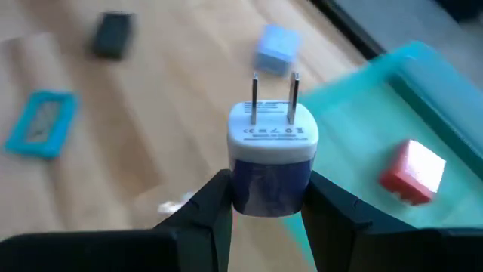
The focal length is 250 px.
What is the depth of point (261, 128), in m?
0.08
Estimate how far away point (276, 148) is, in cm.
7.0
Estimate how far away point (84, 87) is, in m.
0.26
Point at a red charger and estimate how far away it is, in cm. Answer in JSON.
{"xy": [411, 178], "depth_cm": 24.9}
